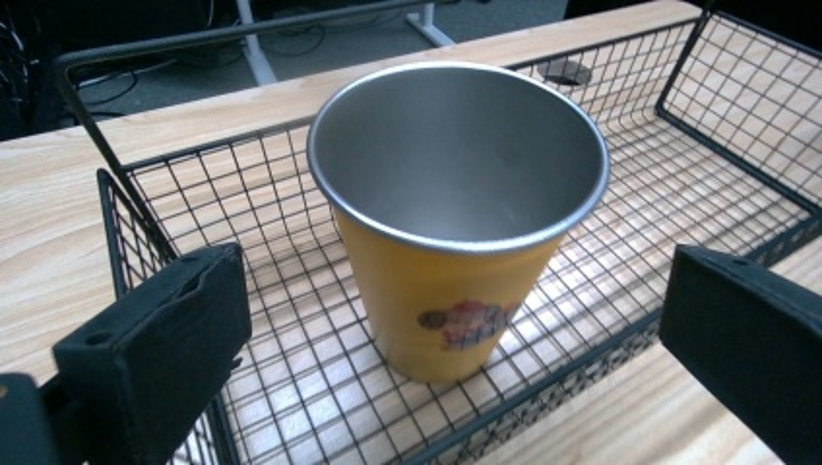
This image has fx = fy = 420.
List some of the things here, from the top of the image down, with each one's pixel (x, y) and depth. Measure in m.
- black wire basket: [710, 123]; 0.332 m
- yellow metal cup: [450, 186]; 0.180 m

